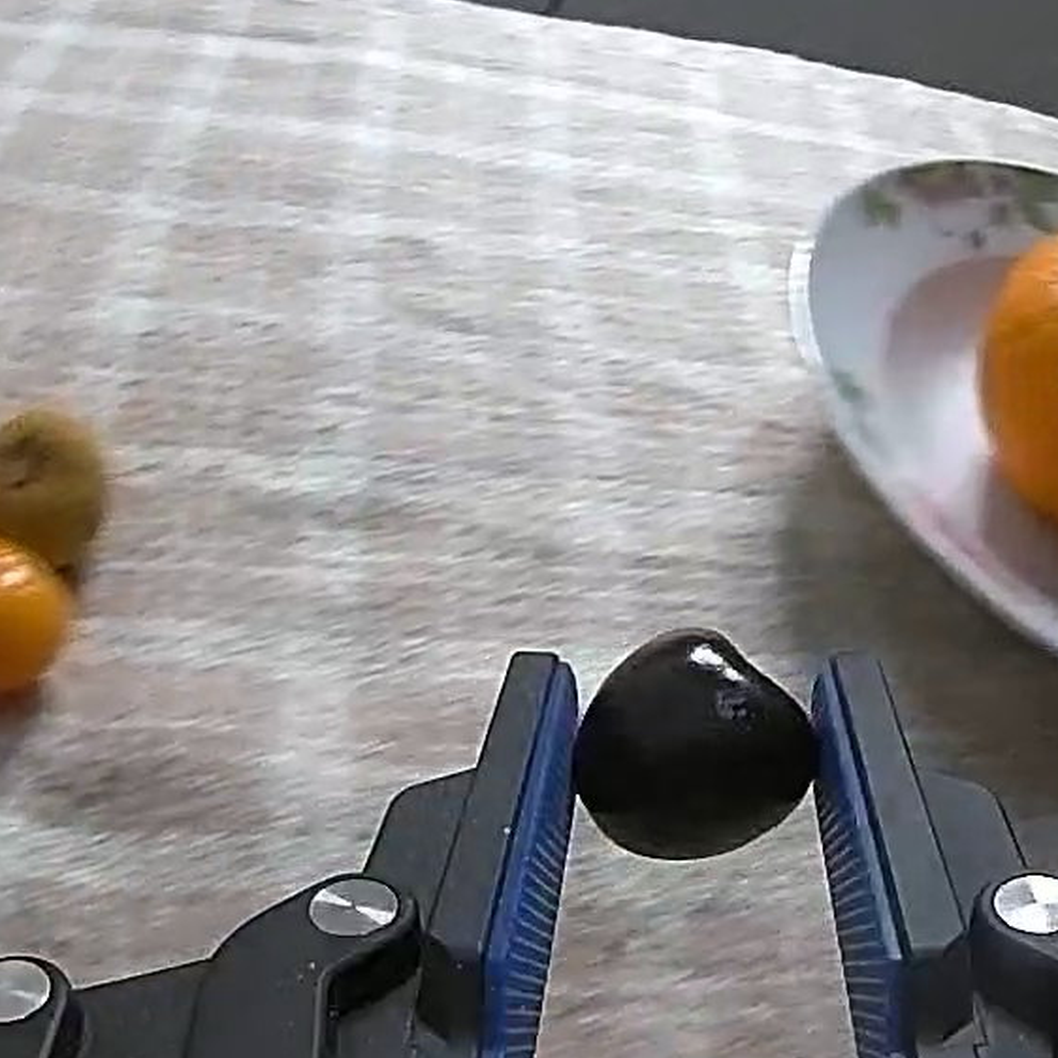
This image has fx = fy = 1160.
Which way must the dark fruit at (691, 740) move to reach the kiwi, left or right?
A. left
B. right
Answer:
A
Determine whether the kiwi is down or up from the dark fruit at (691, 740) in the image.
A. up
B. down
Answer:
A
If a person carried the dark fruit at (691, 740) to the kiwi, would they be moving it farther from the camera or closer to the camera?
A. closer
B. farther
Answer:
B
Would you say the dark fruit at (691, 740) is narrower than 4 cm?
A. Yes
B. No
Answer:
A
